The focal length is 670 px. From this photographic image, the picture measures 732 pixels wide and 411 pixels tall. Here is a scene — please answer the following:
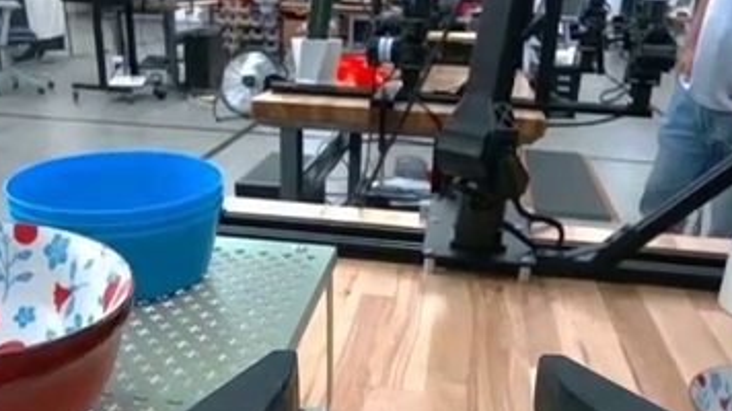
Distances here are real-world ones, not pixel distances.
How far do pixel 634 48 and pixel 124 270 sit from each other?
183.5 centimetres

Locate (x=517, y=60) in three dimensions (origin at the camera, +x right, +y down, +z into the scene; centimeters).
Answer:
(15.9, -15.1, 72.0)

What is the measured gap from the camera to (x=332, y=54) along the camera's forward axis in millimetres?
2134

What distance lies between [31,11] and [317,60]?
409.0 cm

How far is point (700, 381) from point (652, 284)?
0.975 ft

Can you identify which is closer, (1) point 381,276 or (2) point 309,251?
(2) point 309,251

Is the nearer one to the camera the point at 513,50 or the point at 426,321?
the point at 426,321

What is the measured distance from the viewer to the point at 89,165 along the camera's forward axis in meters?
0.43

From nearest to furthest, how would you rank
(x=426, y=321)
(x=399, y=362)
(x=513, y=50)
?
1. (x=399, y=362)
2. (x=426, y=321)
3. (x=513, y=50)

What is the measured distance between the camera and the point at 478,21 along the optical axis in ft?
2.38

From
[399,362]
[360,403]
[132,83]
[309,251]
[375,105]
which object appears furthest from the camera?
[132,83]

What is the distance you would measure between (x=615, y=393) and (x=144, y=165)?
0.40m

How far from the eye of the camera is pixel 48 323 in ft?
0.91

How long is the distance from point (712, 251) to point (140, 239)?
0.70 metres

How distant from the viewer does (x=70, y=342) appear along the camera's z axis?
21.0 cm

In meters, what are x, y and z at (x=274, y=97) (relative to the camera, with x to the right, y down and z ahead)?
(-0.269, -0.313, 2.006)

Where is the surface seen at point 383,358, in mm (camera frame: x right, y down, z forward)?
(15, 135, 578)

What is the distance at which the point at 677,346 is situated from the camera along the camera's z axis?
2.013 feet

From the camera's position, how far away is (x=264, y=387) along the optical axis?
8.7 cm

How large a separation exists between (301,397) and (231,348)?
0.21 m

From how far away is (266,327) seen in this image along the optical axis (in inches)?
13.65

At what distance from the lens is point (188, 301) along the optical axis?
372mm

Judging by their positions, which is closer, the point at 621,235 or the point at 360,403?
the point at 360,403
